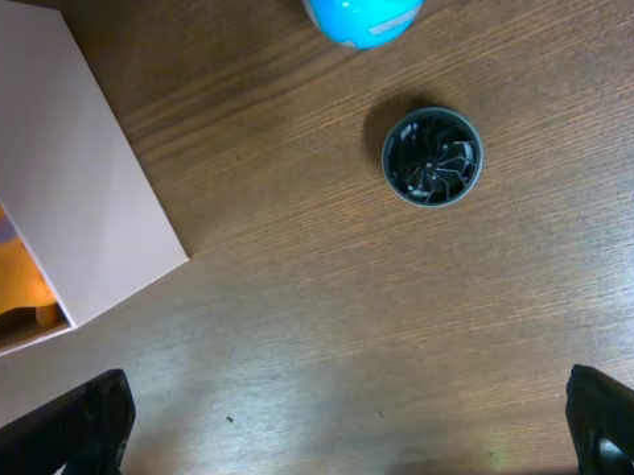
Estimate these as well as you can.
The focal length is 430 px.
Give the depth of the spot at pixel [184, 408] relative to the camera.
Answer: It's 15.2 inches away.
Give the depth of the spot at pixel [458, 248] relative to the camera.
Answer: It's 10.3 inches away.
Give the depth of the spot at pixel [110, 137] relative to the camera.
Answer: It's 11.9 inches away.
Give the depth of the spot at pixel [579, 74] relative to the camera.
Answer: It's 8.3 inches away.
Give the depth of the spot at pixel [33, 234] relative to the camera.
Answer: It's 9.1 inches away.
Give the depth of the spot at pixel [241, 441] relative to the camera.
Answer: It's 14.9 inches away.
